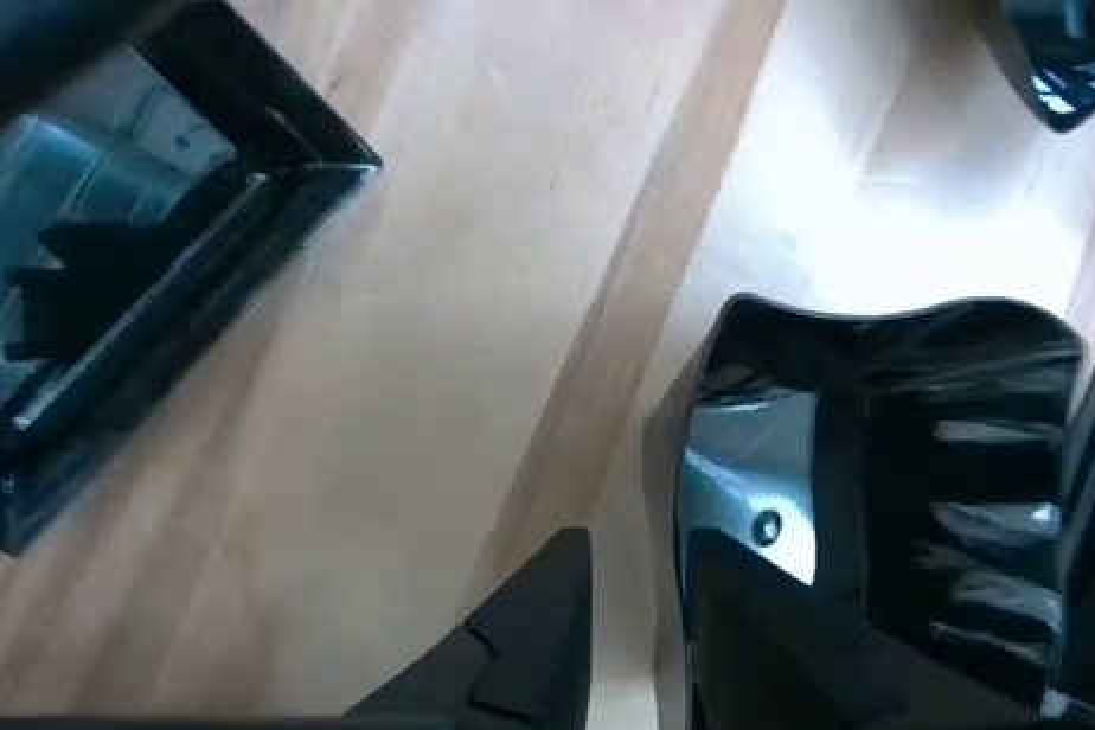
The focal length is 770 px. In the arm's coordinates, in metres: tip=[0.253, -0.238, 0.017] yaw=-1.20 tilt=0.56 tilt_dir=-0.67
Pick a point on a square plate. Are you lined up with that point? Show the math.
Square plate: pixel (48, 309)
Where the gripper would land: (559, 534)
Error right in the picture ≈ -0.072 m
Error up in the picture ≈ 0.036 m
Picture right, in the arm's axes = (cos(yaw), sin(yaw)) = (cos(-1.20), sin(-1.20)) = (0.362, -0.932)
Picture up, in the arm's axes = (-sin(yaw), cos(yaw)) = (0.932, 0.362)
Move = error right * picture right + error up * picture up = -0.072 * (0.362, -0.932) + 0.036 * (0.932, 0.362) = (0.007, 0.080) m
Target = tip + move = (0.253, -0.238) + (0.007, 0.080) = (0.260, -0.158) m
Distance to move = sqrt(0.007^2 + 0.080^2) = 0.080 m
Lined up (within 0.02 m)? 0.080 >= 0.02, so no
